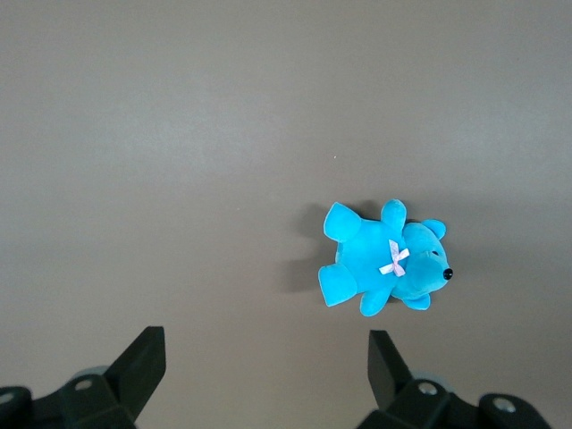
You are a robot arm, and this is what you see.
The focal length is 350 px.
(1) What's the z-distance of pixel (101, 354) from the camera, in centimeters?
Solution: 61.5 centimeters
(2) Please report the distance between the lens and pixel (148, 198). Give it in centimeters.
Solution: 55.0 centimeters
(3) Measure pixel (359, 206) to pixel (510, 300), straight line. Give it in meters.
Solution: 0.286 meters
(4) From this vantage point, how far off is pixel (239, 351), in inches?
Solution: 23.2 inches
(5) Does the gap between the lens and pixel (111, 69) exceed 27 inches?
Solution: nope
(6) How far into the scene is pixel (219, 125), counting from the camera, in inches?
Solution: 20.8 inches
